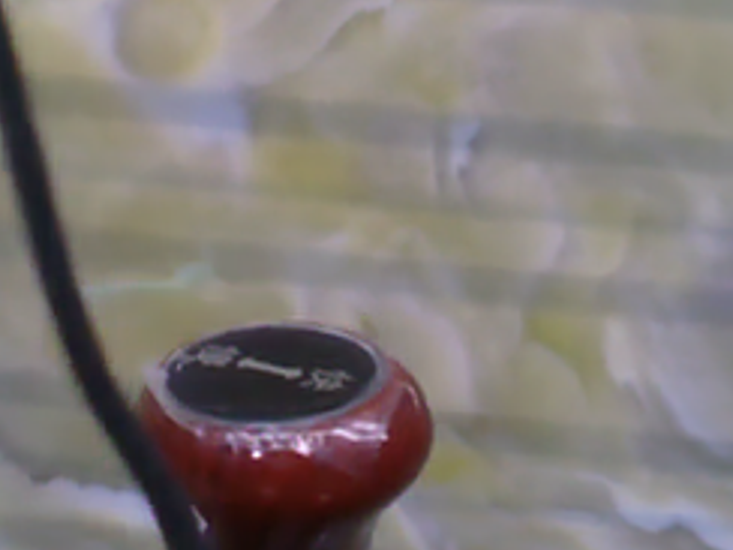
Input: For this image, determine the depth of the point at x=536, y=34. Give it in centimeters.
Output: 37.2
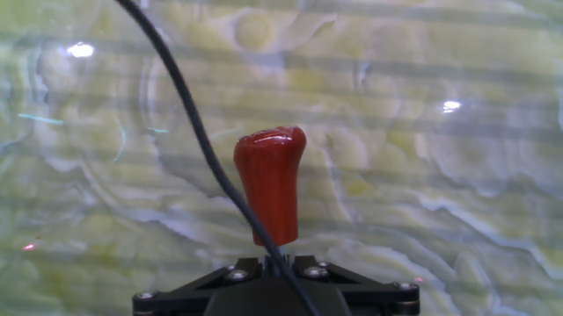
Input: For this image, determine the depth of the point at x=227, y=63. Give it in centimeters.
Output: 29.3
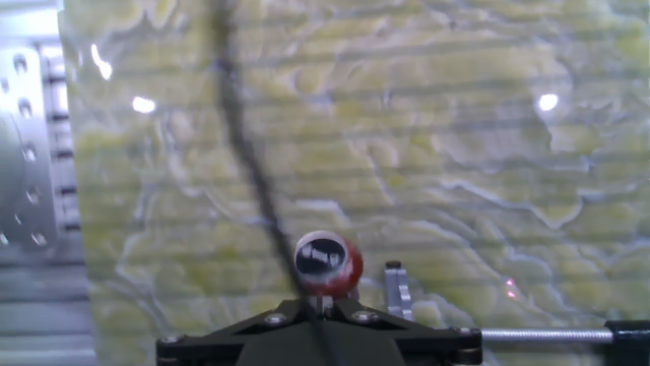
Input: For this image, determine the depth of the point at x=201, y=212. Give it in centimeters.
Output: 50.5
